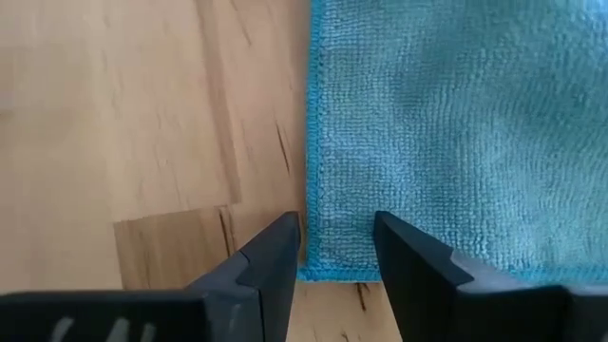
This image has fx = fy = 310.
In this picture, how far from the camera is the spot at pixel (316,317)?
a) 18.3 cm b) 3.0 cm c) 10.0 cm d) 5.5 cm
c
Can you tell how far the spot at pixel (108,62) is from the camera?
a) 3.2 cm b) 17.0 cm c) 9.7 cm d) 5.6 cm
c
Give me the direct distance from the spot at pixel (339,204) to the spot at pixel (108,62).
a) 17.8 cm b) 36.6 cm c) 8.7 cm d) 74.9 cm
c
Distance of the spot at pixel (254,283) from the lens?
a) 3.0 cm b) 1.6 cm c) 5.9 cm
c
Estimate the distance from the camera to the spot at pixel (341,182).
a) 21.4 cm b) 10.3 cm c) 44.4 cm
b
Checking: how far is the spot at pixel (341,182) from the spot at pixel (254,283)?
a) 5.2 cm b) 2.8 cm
a
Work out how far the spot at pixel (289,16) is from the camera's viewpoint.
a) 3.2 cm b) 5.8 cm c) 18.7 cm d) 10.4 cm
d
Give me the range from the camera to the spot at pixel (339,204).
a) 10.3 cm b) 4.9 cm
a
